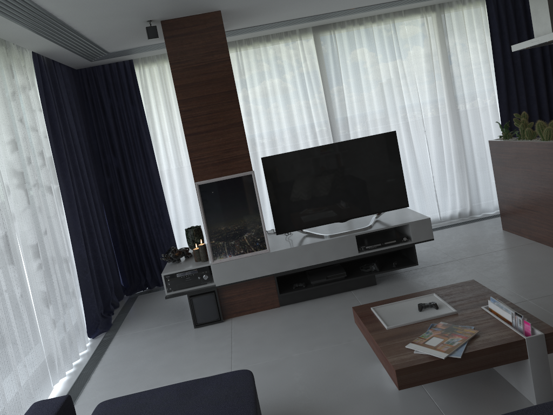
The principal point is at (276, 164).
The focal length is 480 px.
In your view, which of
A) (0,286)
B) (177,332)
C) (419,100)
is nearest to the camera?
(0,286)

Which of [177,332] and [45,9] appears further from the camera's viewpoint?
[177,332]

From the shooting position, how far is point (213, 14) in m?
3.91

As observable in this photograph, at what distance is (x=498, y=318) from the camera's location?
96.8 inches

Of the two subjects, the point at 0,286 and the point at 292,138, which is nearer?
the point at 0,286

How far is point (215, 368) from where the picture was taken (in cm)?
325

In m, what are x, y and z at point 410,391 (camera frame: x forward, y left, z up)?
(2.57, -0.72, -1.22)

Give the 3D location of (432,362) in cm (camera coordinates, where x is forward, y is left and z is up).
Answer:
(219, -72, -91)

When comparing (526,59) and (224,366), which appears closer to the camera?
(224,366)

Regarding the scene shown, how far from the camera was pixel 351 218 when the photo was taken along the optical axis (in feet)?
14.0

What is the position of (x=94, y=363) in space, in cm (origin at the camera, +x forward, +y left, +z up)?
(371, 142, -154)

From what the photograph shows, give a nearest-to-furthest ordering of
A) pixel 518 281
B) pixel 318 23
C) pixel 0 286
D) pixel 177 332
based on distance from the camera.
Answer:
pixel 0 286 < pixel 518 281 < pixel 177 332 < pixel 318 23

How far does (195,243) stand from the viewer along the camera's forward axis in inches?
164

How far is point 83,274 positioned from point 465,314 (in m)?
3.24

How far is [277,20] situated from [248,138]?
1.44 m

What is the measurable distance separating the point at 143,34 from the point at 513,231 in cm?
407

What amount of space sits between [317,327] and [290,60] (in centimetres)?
307

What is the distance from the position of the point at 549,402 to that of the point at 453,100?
4.28 meters

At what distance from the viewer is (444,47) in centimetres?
560

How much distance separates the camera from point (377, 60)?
5.51 metres

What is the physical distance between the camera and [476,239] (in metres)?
4.90

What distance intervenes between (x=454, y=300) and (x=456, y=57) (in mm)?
3674

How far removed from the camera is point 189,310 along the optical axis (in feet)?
14.7
